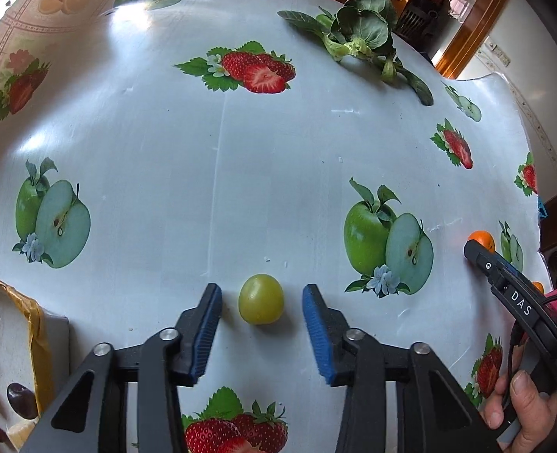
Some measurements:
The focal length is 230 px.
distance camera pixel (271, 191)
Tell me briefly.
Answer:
Looks like 13.7 cm.
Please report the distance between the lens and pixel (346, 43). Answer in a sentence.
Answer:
Pixel (346, 43) sits about 17.8 cm away.
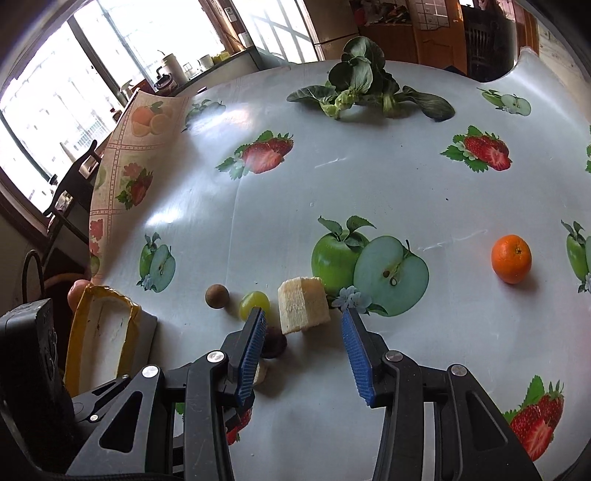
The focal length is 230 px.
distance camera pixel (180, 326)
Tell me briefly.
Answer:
Looks like 20.0 cm.
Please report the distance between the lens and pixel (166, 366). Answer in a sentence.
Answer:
Pixel (166, 366) sits about 18.3 cm away.
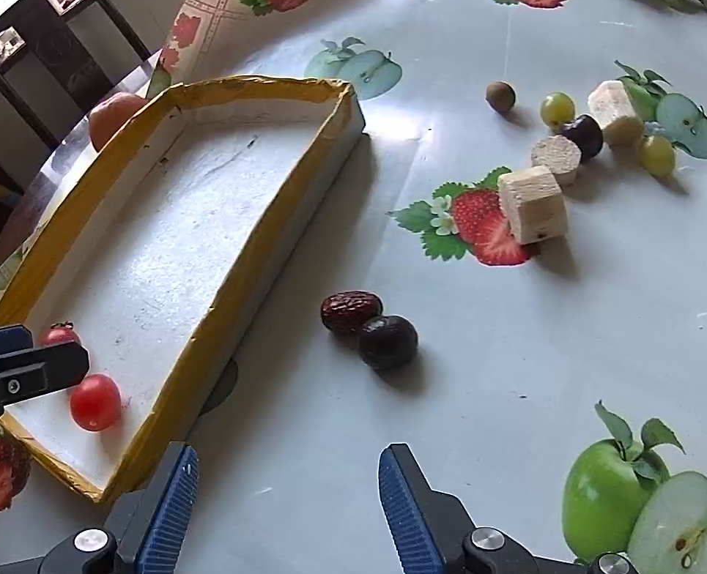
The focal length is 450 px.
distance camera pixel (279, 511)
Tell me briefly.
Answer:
Looks like 17.4 cm.
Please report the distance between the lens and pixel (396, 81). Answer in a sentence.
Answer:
Pixel (396, 81) sits about 32.7 cm away.
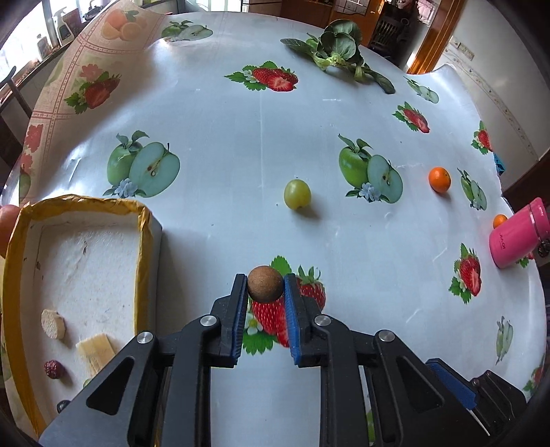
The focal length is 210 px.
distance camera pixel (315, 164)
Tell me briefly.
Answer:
Looks like 20.3 cm.
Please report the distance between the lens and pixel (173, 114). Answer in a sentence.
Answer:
Pixel (173, 114) sits about 19.6 cm away.
